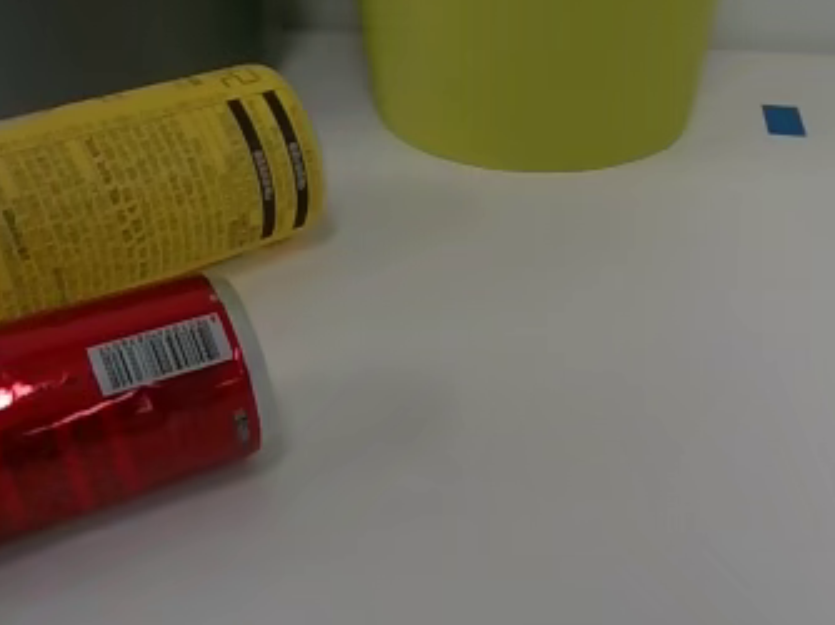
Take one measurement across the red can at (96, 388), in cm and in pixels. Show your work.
Actual span ≈ 4.9 cm
Endpoints: (77, 308), (123, 497)
Span in pixels = √((123 − 77)² + (497 − 308)²) = 195 px
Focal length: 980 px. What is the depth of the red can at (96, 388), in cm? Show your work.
Depth = focal length × actual span ÷ span in pixels = 980 × 4.9 ÷ 195 = 24.6 cm
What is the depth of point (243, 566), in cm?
24.8
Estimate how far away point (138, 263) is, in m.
0.32
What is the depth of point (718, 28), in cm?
56.7
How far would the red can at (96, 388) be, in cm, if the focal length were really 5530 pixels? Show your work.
Depth = focal length × actual span ÷ span in pixels = 5530 × 4.9 ÷ 195 = 139.0 cm
